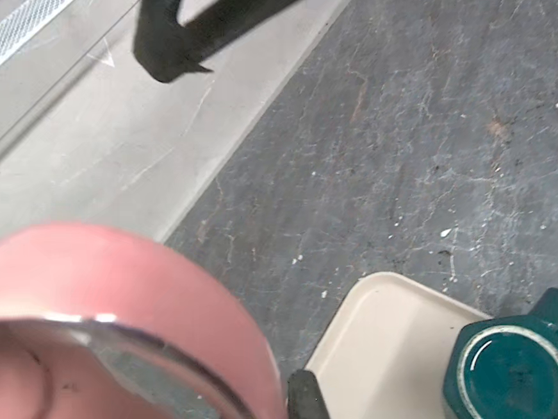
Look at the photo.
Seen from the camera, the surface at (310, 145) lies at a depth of 55.1 cm.
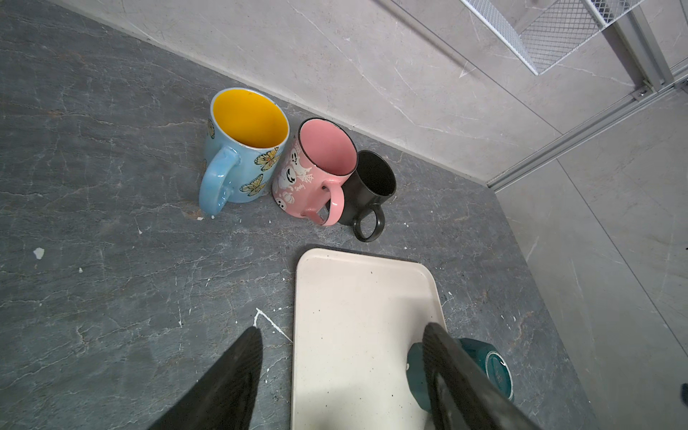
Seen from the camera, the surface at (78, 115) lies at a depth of 28.6 cm.
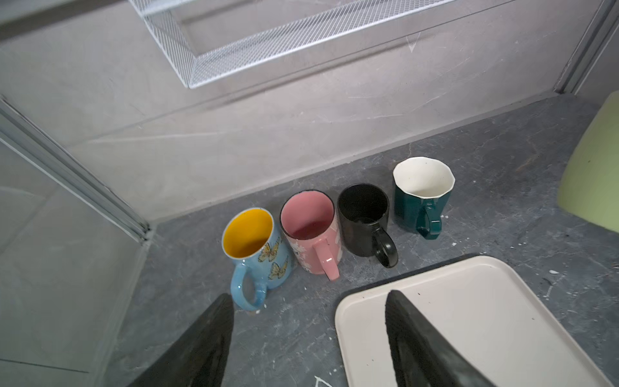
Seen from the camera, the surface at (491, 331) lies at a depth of 28.3 cm.
